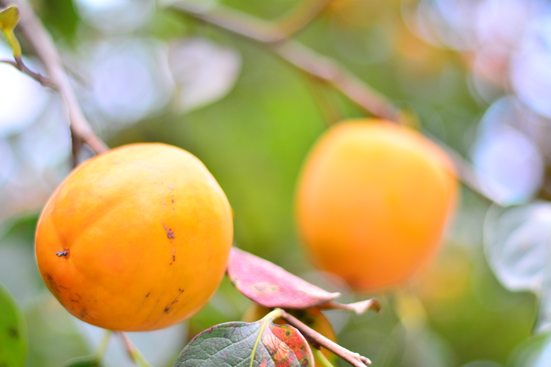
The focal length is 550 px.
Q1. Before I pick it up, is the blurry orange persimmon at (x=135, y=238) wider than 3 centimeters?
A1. Yes

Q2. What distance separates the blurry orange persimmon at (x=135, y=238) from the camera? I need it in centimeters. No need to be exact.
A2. Approximately 18 centimeters

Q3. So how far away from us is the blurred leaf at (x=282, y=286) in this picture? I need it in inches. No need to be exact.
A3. Approximately 9 inches

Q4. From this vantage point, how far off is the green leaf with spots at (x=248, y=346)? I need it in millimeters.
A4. Approximately 199 millimeters

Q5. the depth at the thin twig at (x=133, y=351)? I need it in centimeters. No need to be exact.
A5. Approximately 24 centimeters

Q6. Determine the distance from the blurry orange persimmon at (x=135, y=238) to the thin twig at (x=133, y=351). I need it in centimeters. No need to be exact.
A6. Approximately 8 centimeters

